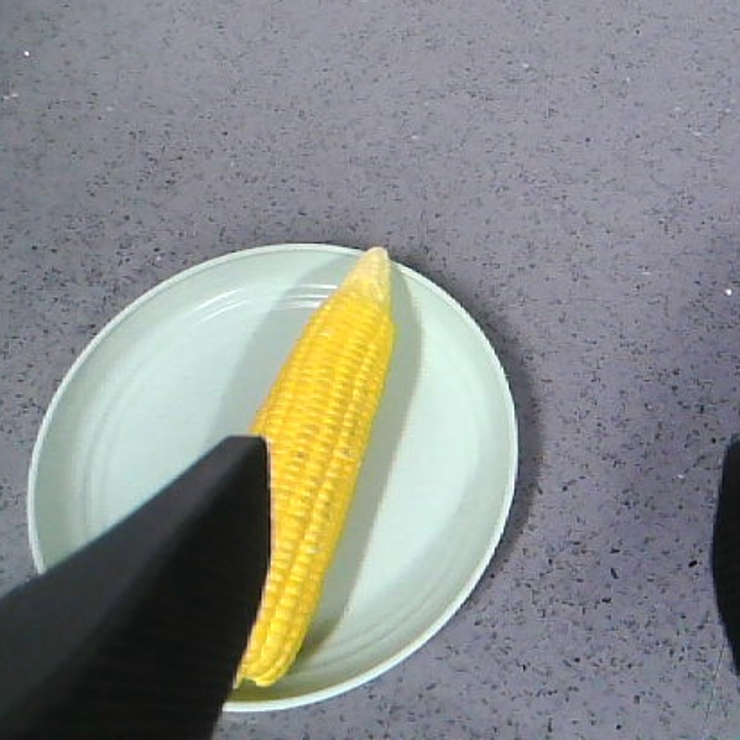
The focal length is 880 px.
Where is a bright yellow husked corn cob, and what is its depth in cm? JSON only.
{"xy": [314, 418], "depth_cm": 34.3}
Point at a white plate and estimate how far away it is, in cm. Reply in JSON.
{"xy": [174, 377], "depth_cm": 39.3}
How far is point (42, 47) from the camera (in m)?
0.508
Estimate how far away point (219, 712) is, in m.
0.100
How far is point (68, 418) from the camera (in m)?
0.371
